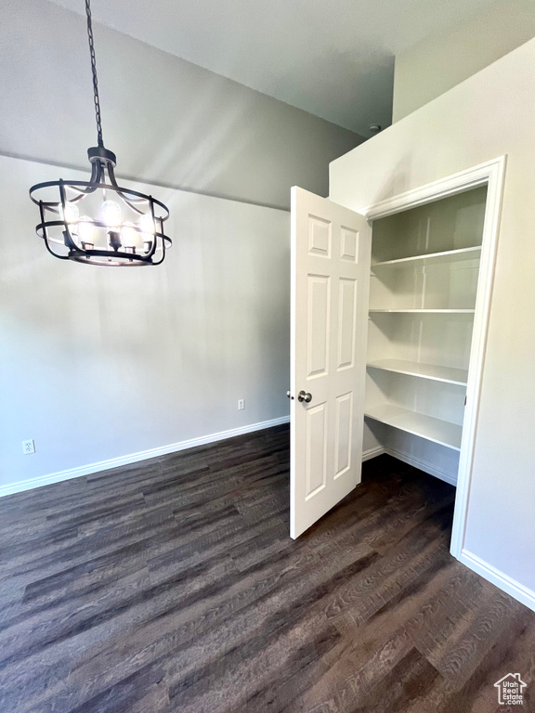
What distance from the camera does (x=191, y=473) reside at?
107 inches

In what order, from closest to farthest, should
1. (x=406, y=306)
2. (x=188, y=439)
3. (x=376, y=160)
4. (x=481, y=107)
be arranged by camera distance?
1. (x=481, y=107)
2. (x=376, y=160)
3. (x=406, y=306)
4. (x=188, y=439)

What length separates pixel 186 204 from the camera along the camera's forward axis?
2844 mm

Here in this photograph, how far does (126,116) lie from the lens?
7.97ft

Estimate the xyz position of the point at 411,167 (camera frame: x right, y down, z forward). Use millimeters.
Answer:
(910, -1191, 1835)

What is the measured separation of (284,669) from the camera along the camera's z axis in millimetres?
1260

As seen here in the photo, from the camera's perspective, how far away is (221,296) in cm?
318

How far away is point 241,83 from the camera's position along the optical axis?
2.81 metres

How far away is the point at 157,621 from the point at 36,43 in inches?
149

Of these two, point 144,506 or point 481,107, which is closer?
point 481,107

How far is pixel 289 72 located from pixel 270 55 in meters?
0.26

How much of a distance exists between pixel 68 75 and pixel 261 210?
73.6 inches

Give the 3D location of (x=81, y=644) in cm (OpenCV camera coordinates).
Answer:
(-87, 135, 136)

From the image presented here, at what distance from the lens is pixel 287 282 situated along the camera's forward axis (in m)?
3.63

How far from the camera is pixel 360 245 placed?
213 cm

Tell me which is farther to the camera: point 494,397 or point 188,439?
point 188,439

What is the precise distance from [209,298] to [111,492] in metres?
2.01

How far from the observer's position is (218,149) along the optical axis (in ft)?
9.39

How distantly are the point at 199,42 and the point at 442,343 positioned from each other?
3165 mm

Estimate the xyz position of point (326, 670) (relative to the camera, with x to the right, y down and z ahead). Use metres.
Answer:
(0.25, 1.36, 1.26)

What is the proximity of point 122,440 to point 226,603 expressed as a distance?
1859 millimetres

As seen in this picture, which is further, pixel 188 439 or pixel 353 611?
pixel 188 439

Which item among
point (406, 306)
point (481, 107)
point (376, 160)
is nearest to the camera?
point (481, 107)
